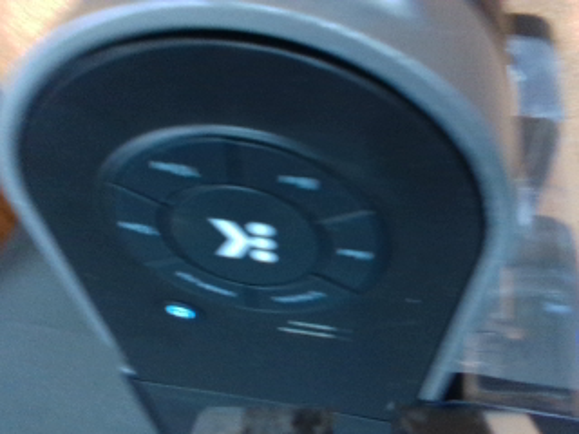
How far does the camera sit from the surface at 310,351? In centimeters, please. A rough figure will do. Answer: 17 centimeters.
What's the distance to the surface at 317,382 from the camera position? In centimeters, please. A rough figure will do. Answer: 19 centimeters.
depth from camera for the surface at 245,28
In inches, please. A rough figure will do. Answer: 3 inches.
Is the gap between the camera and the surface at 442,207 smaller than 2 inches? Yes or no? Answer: No.
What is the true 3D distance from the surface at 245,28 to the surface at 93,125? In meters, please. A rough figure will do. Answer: 0.04 meters.
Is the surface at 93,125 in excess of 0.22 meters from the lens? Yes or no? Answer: No.
